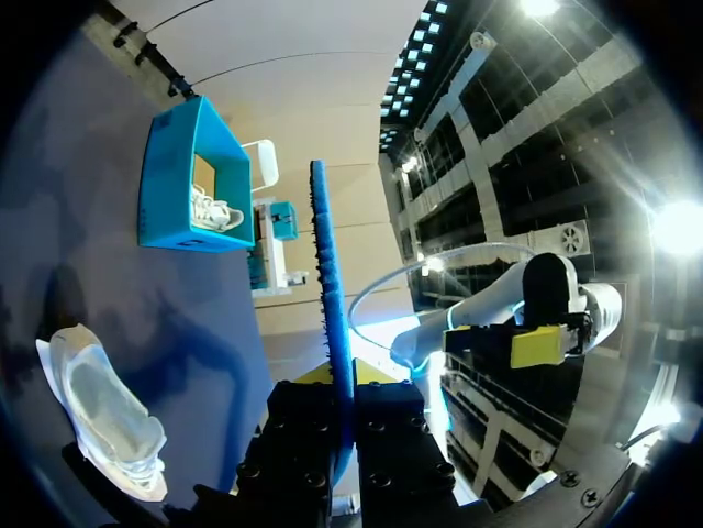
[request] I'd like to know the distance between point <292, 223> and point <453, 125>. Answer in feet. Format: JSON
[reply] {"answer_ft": 16.8}
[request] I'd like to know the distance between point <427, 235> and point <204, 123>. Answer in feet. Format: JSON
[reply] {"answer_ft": 21.9}
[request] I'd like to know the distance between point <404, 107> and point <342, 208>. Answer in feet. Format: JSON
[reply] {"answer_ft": 15.0}
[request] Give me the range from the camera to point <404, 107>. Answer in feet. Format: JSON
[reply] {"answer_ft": 16.1}
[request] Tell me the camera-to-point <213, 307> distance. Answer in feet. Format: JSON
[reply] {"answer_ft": 2.0}
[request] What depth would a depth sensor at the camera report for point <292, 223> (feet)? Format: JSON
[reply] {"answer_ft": 6.3}
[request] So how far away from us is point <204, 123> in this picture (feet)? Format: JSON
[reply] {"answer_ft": 1.3}
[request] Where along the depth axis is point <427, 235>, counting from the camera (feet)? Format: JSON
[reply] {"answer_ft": 21.2}
